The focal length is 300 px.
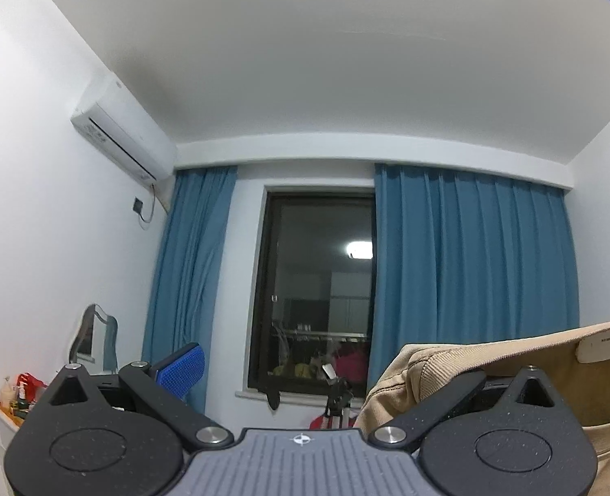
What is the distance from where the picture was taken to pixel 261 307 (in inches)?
82.15

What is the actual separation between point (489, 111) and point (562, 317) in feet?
4.927

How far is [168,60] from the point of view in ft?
4.556

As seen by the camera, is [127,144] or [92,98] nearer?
[92,98]

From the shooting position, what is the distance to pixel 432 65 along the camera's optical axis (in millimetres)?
1338

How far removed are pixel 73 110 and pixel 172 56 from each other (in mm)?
631

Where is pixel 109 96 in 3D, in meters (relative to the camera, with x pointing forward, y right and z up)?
(1.215, -1.026, 0.827)

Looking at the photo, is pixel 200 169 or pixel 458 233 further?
pixel 200 169

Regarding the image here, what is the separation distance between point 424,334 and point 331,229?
0.976 m

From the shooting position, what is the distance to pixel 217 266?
2.072 meters

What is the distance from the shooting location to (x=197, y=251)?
6.757 feet

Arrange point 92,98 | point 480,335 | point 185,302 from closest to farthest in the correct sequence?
point 92,98 → point 480,335 → point 185,302

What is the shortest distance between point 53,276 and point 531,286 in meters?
2.859

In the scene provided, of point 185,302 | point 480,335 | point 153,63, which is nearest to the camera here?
point 153,63

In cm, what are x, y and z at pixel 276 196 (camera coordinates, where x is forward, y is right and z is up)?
(231.6, -22.1, 39.4)

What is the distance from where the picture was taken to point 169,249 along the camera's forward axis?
6.794ft

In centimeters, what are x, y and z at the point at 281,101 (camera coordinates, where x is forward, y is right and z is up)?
(176.8, -14.7, 93.2)

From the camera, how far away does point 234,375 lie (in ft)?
6.121

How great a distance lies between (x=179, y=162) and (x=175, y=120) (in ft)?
1.144

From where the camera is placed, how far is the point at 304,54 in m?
1.393

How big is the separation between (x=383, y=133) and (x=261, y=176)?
3.137ft

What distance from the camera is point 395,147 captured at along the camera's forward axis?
1958 mm

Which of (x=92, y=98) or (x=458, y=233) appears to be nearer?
(x=92, y=98)
